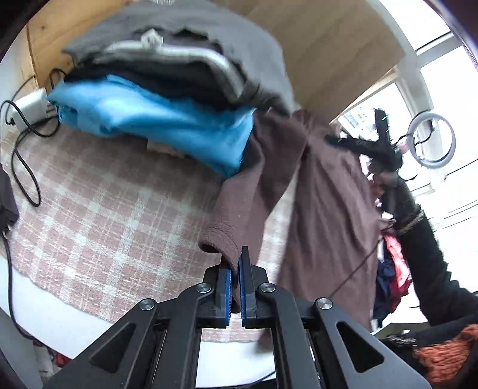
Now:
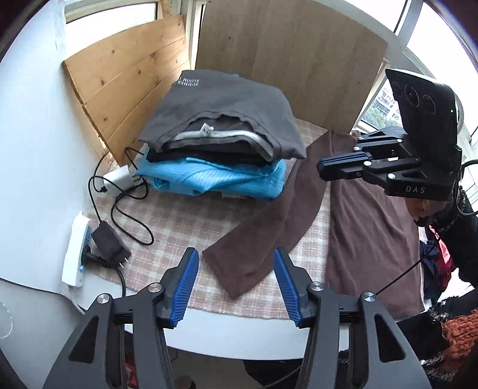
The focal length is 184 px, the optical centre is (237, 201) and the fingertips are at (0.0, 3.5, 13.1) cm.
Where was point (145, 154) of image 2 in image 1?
[67, 75]
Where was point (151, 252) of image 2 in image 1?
[39, 218]
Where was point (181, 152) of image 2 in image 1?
[106, 70]
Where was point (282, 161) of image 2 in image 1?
[253, 114]
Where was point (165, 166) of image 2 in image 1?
[78, 87]
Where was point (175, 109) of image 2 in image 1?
[125, 19]
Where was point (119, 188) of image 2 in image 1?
[24, 119]
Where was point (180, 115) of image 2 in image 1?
[128, 26]
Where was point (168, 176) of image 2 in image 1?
[76, 102]
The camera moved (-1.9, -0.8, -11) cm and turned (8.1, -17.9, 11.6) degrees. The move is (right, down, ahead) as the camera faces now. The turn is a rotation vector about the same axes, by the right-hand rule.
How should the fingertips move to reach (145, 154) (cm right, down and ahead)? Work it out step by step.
Match in image 1: (67, 75)
Lens distortion: too large to triangulate
Estimated depth: about 28.9 cm
Right of the camera: about -16.2 cm
Down from the camera: about -8.2 cm
Offset = (right, down, depth) - fingertips = (-16.2, -8.2, 28.9) - (0.0, 3.5, 13.1) = (-16.2, -11.7, 15.8) cm
Between the fingers? no
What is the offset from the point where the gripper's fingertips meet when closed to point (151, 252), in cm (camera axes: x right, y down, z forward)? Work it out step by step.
Match in image 1: (39, 218)
Lens distortion: too large to triangulate
Estimated depth: about 26.7 cm
Right of the camera: about -13.9 cm
Down from the camera: about 8.3 cm
Offset = (right, down, depth) - fingertips = (-13.9, 8.3, 26.7) - (0.0, 3.5, 13.1) = (-13.9, 4.8, 13.6) cm
Between the fingers? no
